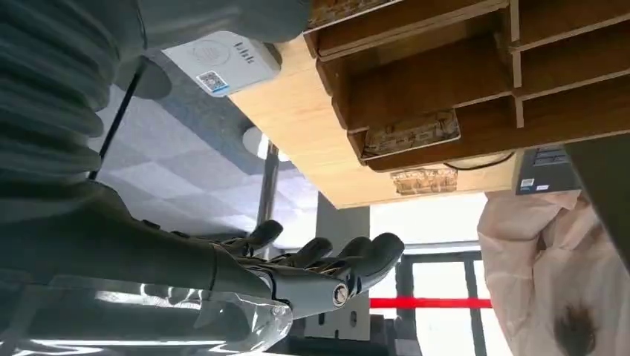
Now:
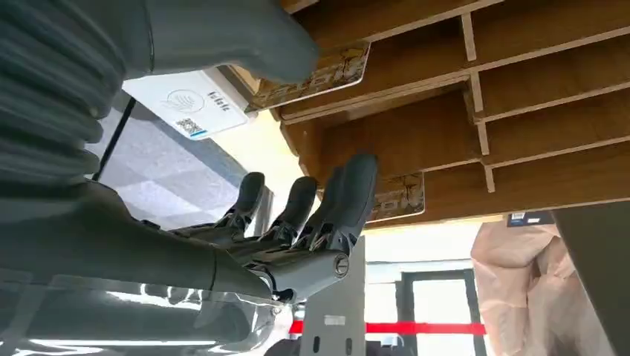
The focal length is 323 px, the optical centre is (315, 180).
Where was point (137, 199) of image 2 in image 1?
[139, 180]
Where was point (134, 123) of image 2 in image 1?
[138, 102]
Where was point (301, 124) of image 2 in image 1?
[335, 65]
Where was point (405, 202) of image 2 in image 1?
[439, 131]
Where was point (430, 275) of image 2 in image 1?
[430, 258]
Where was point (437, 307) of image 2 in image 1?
[436, 285]
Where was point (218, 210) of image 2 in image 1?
[221, 191]
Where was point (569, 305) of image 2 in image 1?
[573, 276]
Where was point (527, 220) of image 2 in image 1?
[536, 187]
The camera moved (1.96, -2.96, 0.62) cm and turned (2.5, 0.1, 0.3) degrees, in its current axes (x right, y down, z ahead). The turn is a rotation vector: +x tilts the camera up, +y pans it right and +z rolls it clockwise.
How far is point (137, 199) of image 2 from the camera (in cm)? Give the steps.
Match in image 1: (139, 180)
Lens distortion: small
Without the rotation = (139, 180) rotated by (-2.5, -0.1, -0.3) degrees = (138, 195)
Shift in y = 195 - 199 = -4 px, too small to triangulate
Depth ≈ 247.5 cm
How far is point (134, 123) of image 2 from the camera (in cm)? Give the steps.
Match in image 1: (138, 102)
Lens distortion: small
Without the rotation = (138, 102) rotated by (-2.5, -0.1, -0.3) degrees = (139, 118)
Shift in x = 139 - 134 = 5 px, too small to triangulate
Depth ≈ 165.9 cm
